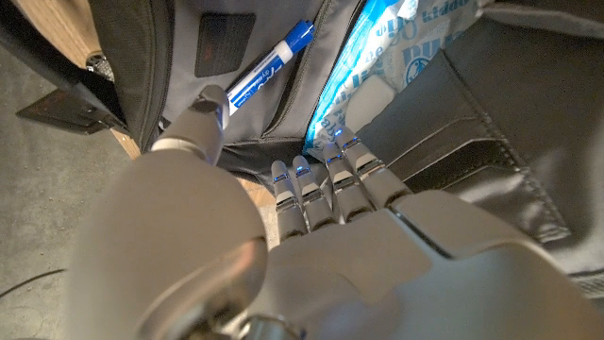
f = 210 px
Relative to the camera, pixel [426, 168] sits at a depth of 13.5 centimetres.
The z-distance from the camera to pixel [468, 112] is 13.0 centimetres.
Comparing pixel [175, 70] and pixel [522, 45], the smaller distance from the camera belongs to pixel [522, 45].
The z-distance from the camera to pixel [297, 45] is 19.7 centimetres.
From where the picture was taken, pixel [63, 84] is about 14.7 centimetres away.
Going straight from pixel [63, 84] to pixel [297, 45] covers 18.0 centimetres.
